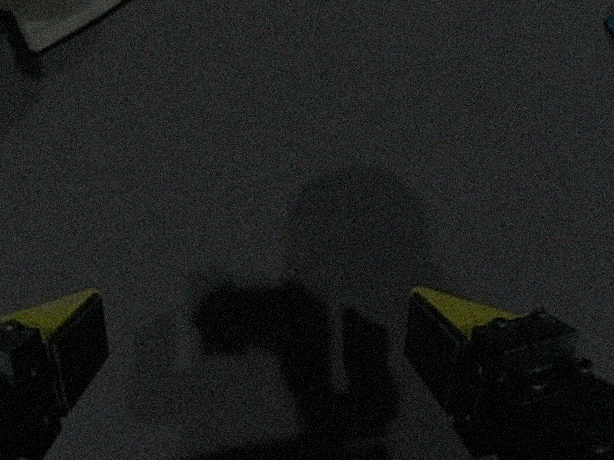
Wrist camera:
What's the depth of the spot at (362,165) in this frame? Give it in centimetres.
22.3 centimeters.
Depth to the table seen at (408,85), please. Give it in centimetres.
22.9 centimeters.
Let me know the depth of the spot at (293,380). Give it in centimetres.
20.9 centimeters.
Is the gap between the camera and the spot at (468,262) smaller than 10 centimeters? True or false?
False.
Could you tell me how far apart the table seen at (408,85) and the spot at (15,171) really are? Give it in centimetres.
24.4 centimeters.
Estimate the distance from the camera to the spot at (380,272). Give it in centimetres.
21.7 centimeters.
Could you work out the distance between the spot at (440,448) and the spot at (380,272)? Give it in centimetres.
10.9 centimeters.
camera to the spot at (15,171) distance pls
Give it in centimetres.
21.7 centimeters.
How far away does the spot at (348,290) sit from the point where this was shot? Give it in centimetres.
21.6 centimeters.
